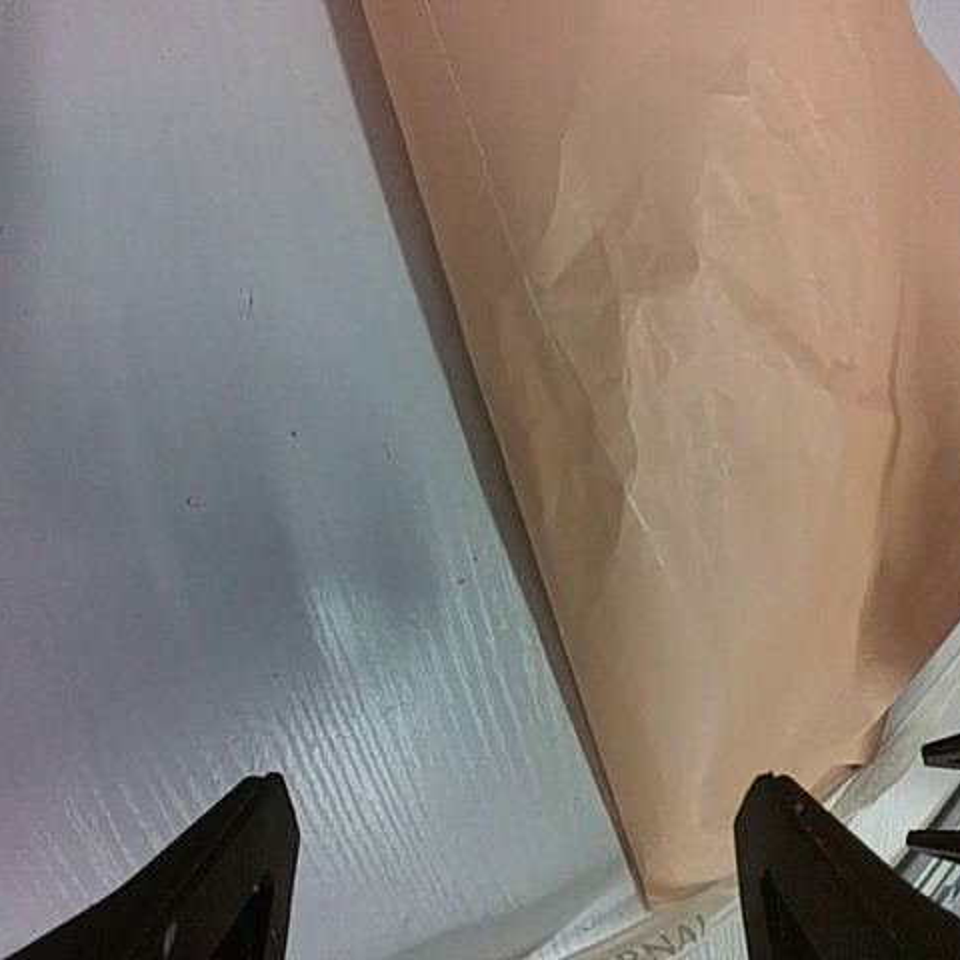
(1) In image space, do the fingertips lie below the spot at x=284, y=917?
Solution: nope
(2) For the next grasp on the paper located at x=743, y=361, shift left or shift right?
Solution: right
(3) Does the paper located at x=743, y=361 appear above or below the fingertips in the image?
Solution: above
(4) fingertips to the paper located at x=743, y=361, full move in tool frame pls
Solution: right by 43 mm / up by 50 mm / forward by 65 mm
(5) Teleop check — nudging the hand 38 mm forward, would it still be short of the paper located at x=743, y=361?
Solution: yep
